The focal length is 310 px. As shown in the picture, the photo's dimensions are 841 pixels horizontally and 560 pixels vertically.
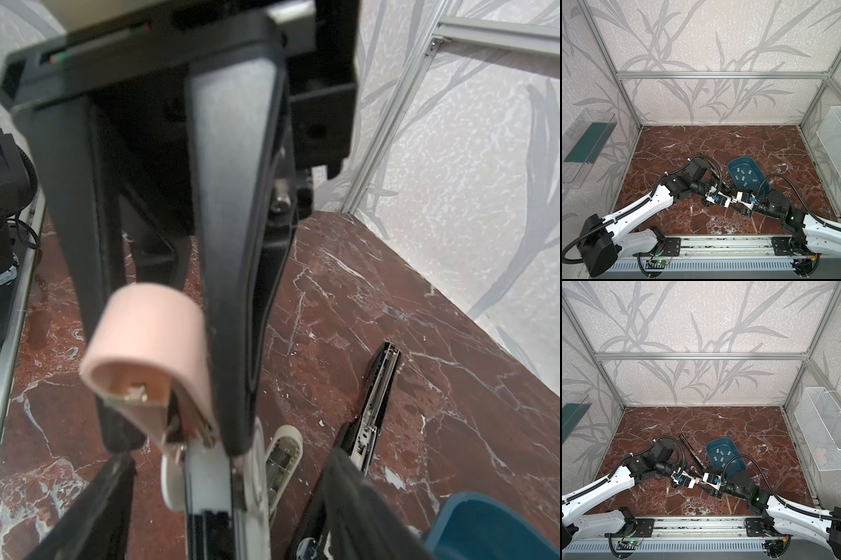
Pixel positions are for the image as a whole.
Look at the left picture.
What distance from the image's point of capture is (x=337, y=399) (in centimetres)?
38.0

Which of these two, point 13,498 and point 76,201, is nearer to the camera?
point 76,201

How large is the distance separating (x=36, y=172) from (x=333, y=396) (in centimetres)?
36.6

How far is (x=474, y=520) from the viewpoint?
27.6 centimetres

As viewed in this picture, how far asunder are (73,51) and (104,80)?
18mm

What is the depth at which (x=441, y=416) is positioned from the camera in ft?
1.389

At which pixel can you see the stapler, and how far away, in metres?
[146,339], 0.052 metres

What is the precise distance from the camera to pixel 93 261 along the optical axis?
66mm

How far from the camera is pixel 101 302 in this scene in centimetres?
6.6

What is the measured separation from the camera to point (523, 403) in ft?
1.658

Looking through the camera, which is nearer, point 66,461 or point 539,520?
point 66,461

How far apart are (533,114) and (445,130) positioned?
145 millimetres

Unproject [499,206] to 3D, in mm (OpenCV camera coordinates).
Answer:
(386, -124, 654)

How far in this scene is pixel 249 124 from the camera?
65 mm

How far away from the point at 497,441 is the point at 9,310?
1.880ft

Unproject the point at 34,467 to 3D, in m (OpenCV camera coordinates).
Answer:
(-0.187, 0.134, 0.209)

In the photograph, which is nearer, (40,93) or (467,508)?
(40,93)

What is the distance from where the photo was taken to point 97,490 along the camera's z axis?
0.068m
